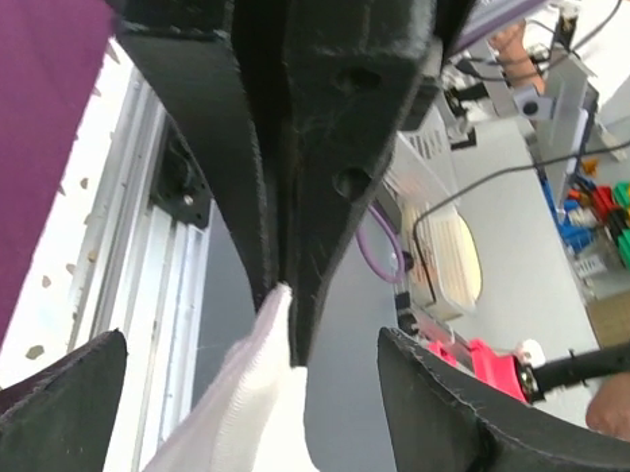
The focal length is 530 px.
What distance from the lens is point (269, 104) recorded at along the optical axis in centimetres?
11.7

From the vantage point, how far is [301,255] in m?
0.138

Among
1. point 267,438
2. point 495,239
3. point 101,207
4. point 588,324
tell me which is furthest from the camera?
point 495,239

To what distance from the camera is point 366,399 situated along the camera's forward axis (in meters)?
0.673

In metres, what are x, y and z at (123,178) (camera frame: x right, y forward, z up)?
(-0.172, 0.461, 0.051)

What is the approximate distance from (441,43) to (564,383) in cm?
98.8

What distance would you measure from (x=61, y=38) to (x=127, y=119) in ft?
0.290

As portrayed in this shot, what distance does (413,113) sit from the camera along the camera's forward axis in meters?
0.154

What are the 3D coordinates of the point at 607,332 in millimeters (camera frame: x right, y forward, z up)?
(1258, 2323, -417)

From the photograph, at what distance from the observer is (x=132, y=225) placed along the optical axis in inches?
17.65

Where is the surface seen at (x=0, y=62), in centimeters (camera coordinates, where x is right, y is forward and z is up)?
(-24.1, 38.7, 13.3)

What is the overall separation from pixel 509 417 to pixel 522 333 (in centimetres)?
259.6

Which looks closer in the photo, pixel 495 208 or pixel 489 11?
pixel 489 11

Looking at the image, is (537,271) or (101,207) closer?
(101,207)

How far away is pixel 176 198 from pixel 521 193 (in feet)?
8.567

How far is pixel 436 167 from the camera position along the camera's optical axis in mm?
1082

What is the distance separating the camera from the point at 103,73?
0.487 meters

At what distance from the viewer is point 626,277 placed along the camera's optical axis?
8.046 feet

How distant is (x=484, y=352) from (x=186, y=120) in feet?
3.391

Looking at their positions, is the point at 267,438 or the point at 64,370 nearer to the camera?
the point at 64,370

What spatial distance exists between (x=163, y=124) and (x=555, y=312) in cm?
233.7

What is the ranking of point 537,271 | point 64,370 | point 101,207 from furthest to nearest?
point 537,271
point 101,207
point 64,370

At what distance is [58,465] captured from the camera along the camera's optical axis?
0.314ft
